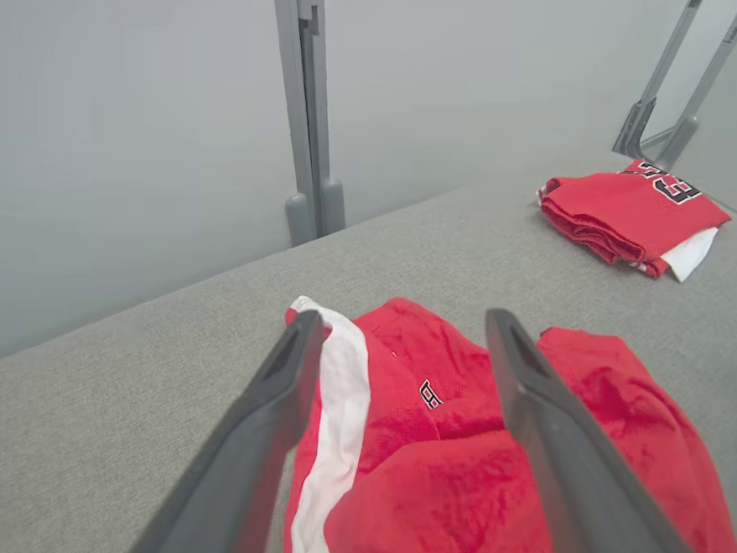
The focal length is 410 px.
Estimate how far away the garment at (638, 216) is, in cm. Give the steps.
True span ≈ 16.1 cm
Endpoints: (574, 177), (703, 257)
Span in the image = sqrt((703 - 574)^2 + (257 - 177)^2) = 152 px
Depth = focal length * true span / span in the image = 410 * 16.1 / 152 = 43.4 cm
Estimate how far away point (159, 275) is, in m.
0.617
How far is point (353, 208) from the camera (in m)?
0.799
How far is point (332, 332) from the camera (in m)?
0.270
